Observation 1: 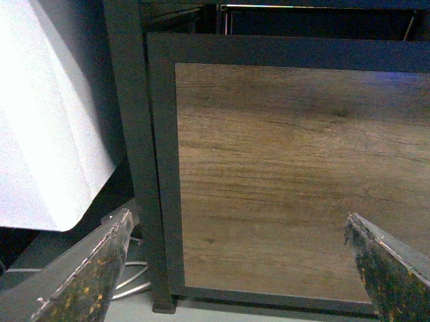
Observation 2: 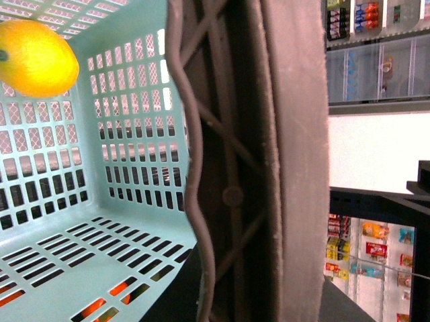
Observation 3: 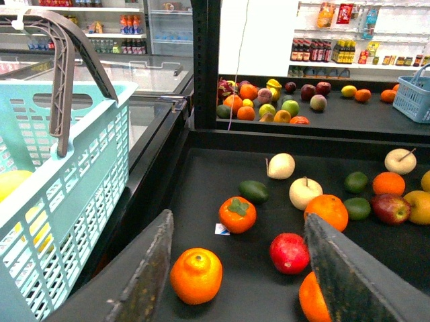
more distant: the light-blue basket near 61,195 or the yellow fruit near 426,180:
the yellow fruit
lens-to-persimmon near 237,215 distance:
60.4 cm
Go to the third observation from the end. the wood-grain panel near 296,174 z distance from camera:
33.0 cm
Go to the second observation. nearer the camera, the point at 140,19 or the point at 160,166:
the point at 140,19
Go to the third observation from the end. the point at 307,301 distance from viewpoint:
47.6 cm
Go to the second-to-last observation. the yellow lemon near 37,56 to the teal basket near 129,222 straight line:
18.8 cm
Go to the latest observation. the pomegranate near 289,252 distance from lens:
50.9 cm
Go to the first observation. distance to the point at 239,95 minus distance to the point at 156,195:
-8.5 cm
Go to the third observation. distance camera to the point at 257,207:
70.6 cm
